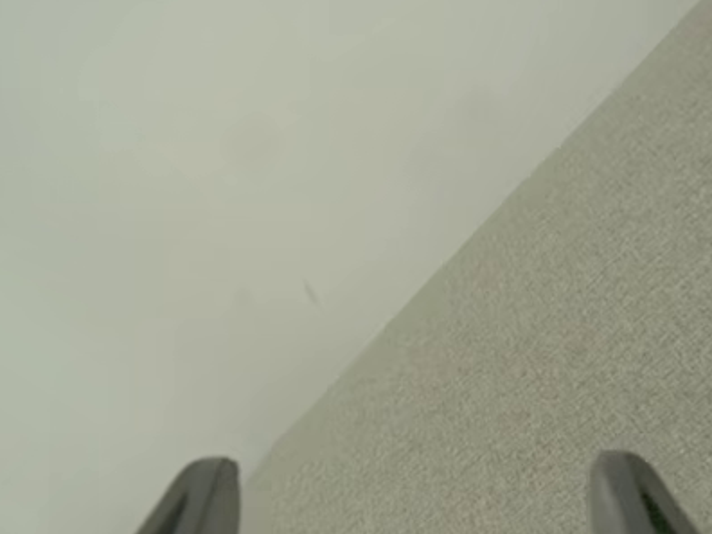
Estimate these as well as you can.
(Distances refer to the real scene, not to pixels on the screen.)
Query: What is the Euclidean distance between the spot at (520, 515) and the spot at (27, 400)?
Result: 52.5 cm
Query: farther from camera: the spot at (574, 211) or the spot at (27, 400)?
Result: the spot at (27, 400)
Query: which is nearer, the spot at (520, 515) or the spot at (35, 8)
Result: the spot at (520, 515)
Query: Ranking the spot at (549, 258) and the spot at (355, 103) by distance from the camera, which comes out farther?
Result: the spot at (355, 103)
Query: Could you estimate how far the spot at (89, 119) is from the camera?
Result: 61.3 cm
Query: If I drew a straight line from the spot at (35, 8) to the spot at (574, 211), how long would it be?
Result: 38.4 cm
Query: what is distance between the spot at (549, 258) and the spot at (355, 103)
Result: 28.5 cm
